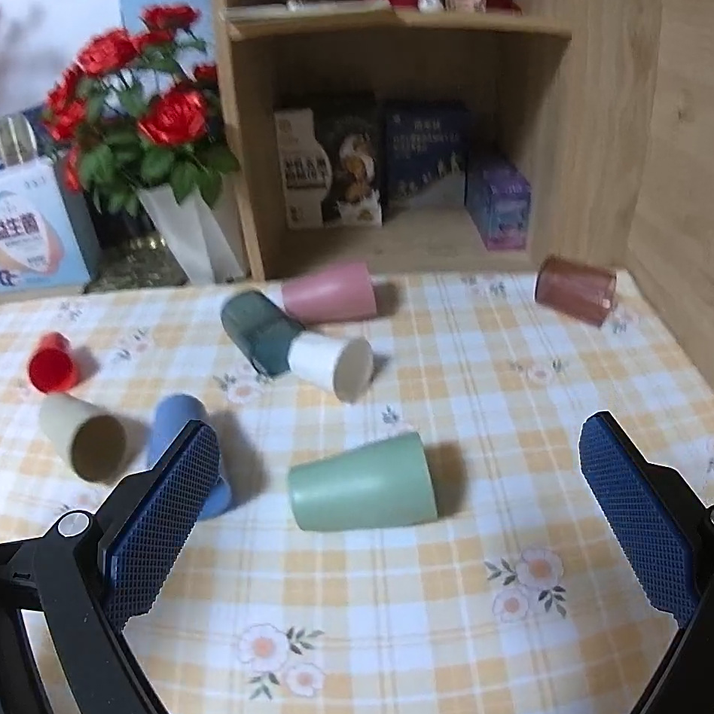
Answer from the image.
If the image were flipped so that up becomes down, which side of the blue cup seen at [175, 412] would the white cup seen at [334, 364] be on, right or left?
Right

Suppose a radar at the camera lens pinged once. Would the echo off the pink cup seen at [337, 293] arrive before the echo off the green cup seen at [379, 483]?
No

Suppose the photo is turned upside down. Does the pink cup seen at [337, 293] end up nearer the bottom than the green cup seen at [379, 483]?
Yes

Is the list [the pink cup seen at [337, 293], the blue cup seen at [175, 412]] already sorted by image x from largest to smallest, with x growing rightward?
Yes

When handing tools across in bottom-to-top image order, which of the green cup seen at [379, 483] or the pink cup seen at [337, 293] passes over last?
The pink cup

